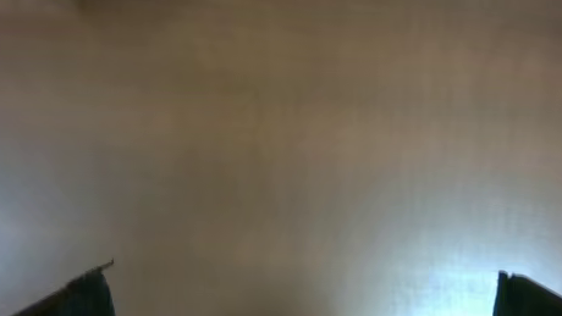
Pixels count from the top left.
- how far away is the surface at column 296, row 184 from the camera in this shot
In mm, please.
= 293
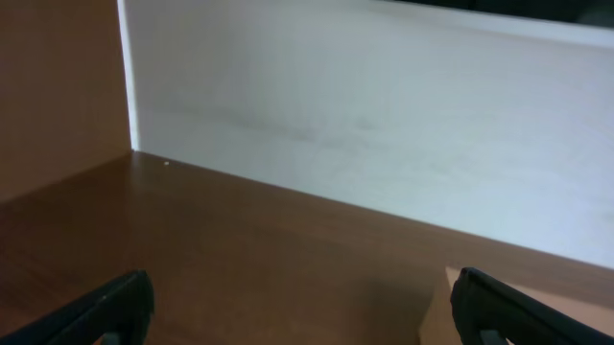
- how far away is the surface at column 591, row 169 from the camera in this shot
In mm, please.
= 517
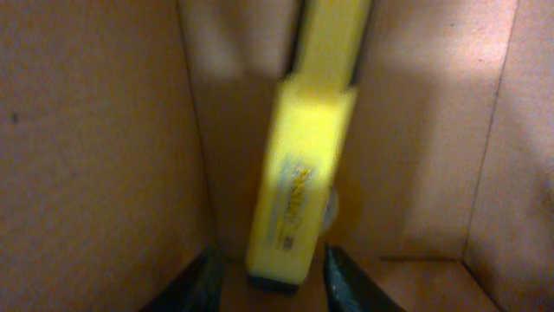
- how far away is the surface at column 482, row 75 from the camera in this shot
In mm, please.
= 116
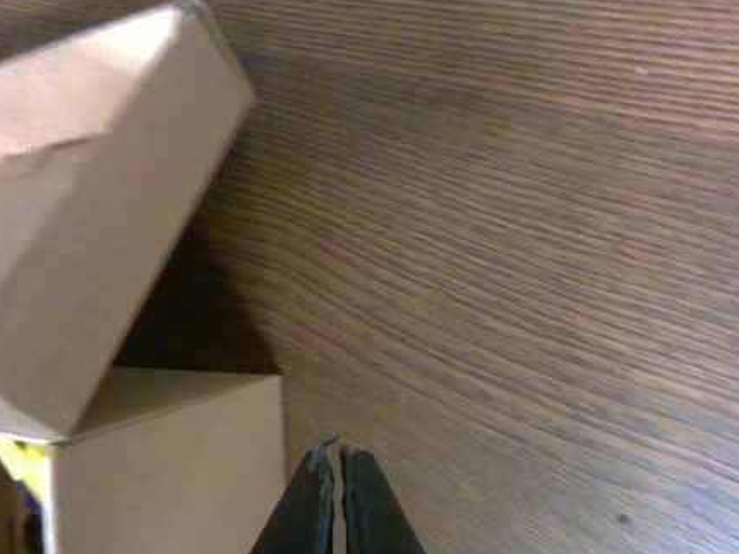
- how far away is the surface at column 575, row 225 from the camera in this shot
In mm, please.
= 172
